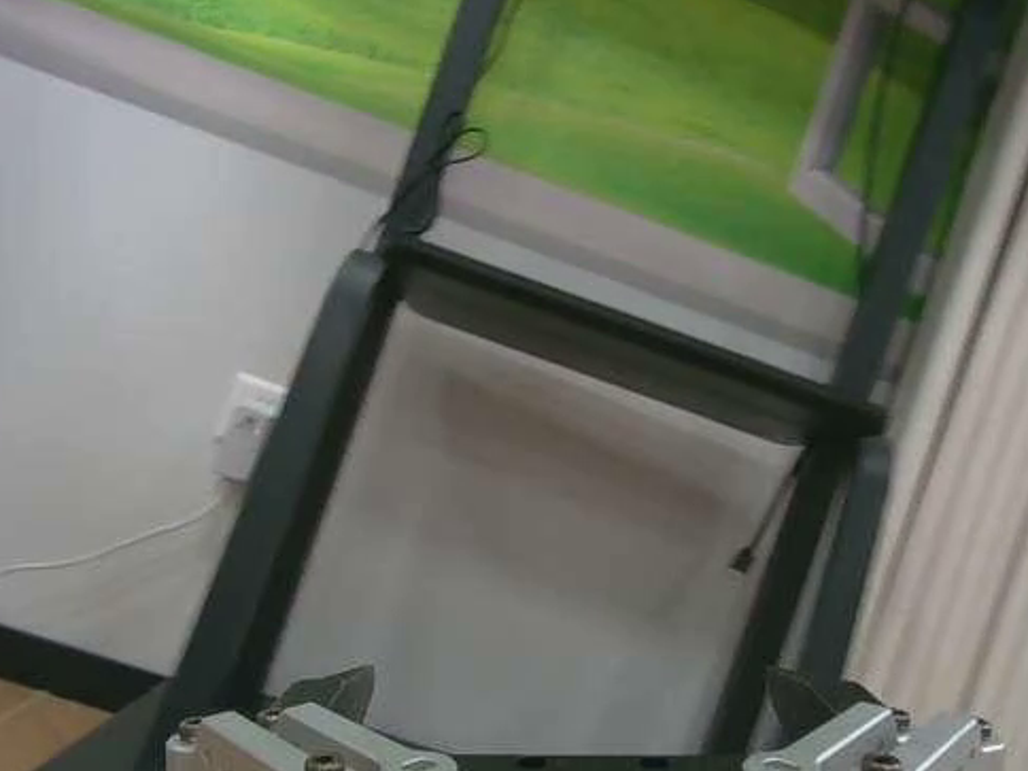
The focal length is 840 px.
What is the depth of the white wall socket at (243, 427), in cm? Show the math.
Actual size ≈ 12.0 cm
Opposite edges: (225, 476), (262, 381)
Size in pixels = √((262 − 225)² + (476 − 381)²) = 102 px
Depth = focal length × actual size / size in pixels = 840 × 12.0 / 102 = 98.8 cm
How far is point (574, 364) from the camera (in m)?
0.916
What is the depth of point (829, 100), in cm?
103.3
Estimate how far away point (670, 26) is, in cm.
101.1
